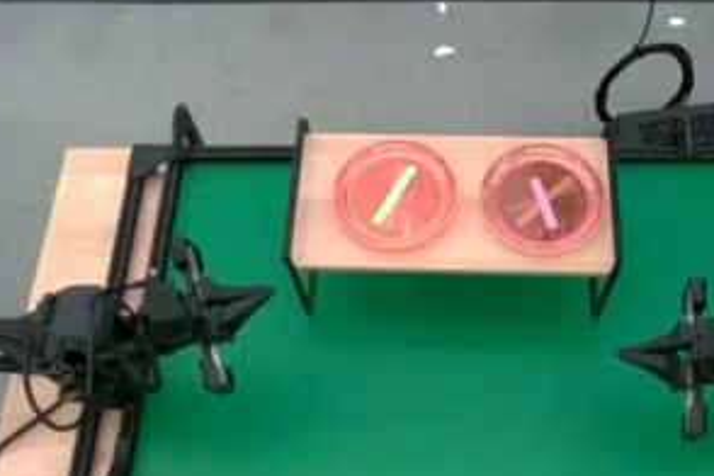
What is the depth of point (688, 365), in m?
0.86
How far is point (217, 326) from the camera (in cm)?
84.1
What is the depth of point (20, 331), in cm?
85.5
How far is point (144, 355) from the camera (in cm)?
85.4
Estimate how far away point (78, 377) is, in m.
0.89
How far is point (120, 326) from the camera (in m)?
0.82
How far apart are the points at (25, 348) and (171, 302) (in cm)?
19.1
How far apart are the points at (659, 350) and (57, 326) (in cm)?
64.3
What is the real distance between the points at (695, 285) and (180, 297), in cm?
57.4
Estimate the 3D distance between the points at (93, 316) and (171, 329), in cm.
7.6
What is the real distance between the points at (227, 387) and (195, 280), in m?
0.14
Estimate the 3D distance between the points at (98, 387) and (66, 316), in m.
0.17
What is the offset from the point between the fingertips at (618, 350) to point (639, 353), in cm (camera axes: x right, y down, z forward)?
2.2, 0.1, -1.4
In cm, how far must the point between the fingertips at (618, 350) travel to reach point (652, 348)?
3.8
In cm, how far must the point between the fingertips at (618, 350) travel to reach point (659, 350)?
4.6
